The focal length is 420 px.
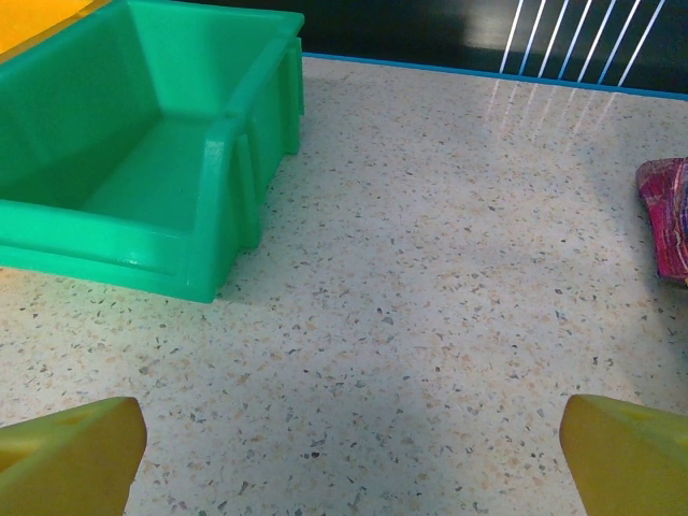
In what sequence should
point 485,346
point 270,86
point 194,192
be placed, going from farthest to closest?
point 194,192, point 270,86, point 485,346

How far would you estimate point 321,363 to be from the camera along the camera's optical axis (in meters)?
0.18

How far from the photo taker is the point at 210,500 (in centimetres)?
14.8

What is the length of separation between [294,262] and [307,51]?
0.30 m

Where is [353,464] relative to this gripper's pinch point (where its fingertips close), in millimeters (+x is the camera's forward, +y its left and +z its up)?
(64, -1, -41)

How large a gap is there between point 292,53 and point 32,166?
14.4cm

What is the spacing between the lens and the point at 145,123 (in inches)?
11.44

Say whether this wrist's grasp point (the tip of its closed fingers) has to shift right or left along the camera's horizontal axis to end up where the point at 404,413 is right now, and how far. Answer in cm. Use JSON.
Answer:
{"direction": "right", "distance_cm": 2.3}

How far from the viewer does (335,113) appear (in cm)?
32.8

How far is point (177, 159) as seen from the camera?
275mm

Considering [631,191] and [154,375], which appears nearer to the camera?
[154,375]

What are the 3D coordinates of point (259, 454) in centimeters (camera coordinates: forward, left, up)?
(15.9, 3.3, -7.3)

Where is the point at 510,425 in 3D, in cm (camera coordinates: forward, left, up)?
(16.9, -6.6, -6.6)

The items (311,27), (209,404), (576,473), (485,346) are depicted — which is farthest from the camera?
(311,27)

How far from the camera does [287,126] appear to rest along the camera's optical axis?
266mm

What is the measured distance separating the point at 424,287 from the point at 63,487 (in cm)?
17.1

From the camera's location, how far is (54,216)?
0.17 meters

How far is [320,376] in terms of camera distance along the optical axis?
18.1 cm

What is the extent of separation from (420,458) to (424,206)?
0.15 meters

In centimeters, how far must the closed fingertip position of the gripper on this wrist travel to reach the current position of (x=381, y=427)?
8.1

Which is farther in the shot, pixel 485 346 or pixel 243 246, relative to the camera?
pixel 243 246

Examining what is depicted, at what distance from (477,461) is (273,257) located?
0.14 m

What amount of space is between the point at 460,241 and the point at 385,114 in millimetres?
142

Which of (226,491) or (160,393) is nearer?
(226,491)

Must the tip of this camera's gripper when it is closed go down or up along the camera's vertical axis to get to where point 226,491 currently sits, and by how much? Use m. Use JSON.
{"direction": "down", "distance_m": 0.048}

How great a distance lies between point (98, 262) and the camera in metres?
0.17

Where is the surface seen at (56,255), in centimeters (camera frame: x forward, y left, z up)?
(17.5, 12.1, 0.3)
